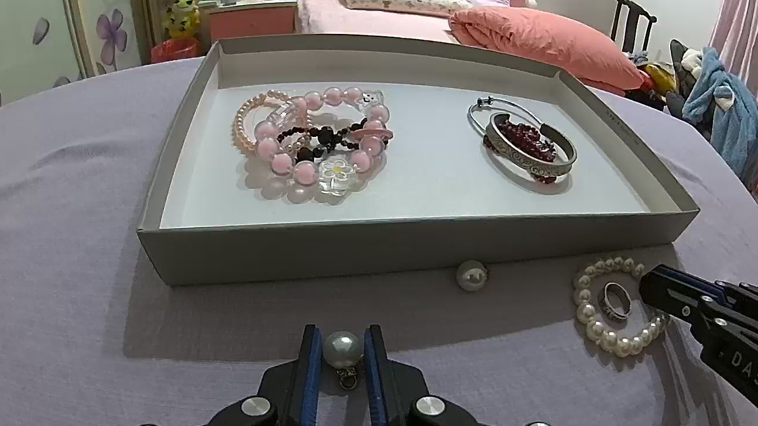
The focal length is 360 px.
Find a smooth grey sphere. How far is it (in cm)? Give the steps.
Pixel: (341, 346)
Edges: (342, 330), (342, 368)
Apparent span = 368 - 330 = 38 px
True span ≈ 1.3 cm
Depth = focal length × true span / apparent span = 360 × 1.3 / 38 = 12.3 cm
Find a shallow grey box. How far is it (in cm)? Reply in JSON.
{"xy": [256, 238], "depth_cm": 11.8}
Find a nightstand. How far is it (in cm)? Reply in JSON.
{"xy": [250, 16], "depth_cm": 147.3}
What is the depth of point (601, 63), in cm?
92.7
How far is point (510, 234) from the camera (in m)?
0.136
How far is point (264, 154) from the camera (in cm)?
17.5
